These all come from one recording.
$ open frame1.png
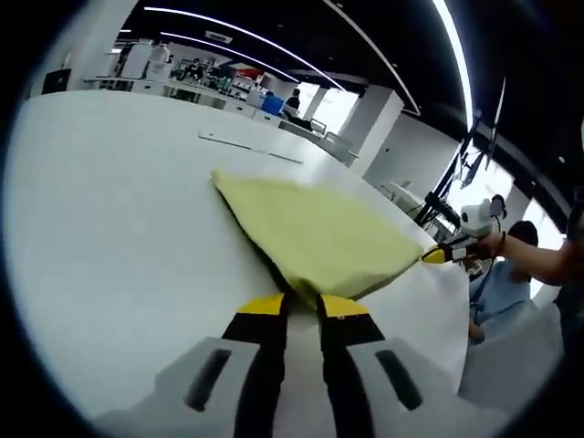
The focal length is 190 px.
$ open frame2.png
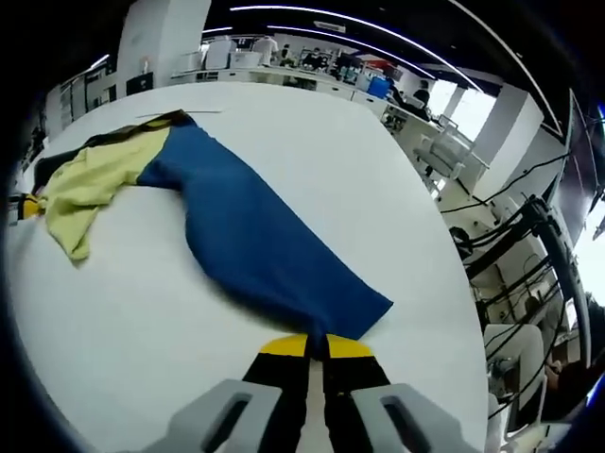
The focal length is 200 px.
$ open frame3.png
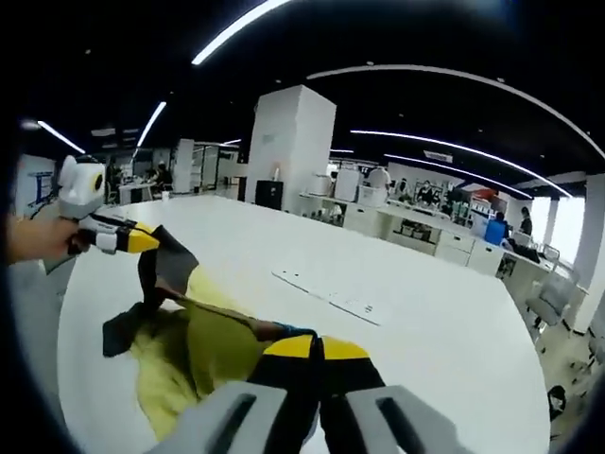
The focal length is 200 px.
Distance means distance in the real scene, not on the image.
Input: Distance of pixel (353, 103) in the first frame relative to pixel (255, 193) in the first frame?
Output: 6.01 m
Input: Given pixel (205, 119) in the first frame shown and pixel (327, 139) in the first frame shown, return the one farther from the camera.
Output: pixel (327, 139) in the first frame shown
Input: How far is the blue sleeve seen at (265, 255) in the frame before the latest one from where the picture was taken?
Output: 0.14 m
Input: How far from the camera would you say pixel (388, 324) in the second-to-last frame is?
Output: 0.14 m
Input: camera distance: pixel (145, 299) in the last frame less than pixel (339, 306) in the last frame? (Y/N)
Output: Y
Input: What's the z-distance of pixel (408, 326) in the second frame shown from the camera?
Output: 0.14 m
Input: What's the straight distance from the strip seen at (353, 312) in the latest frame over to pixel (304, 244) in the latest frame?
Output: 0.39 m
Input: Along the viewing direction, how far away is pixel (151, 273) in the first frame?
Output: 0.09 m
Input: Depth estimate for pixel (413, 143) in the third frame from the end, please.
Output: 4.29 m
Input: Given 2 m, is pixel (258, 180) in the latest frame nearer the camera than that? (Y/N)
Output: N
